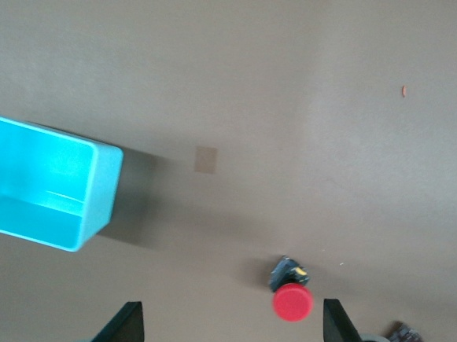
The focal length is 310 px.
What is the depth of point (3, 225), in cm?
30.3
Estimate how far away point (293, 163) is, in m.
0.348
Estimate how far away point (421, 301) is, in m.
0.371
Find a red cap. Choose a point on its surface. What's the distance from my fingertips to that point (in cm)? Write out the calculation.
Where the fingertips would meet: pixel (235, 307), depth ≈ 16.4 cm
Red cap: pixel (292, 300), depth ≈ 29.3 cm
Forward = object depth - fingertip depth = 29.3 - 16.4 = 12.9 cm
Right of the fingertips ≈ 4.8 cm
Down from the fingertips ≈ 4.2 cm
Total distance = √(forward² + right² + down²) = √(12.9² + 4.8² + 4.2²) = 14.4 cm
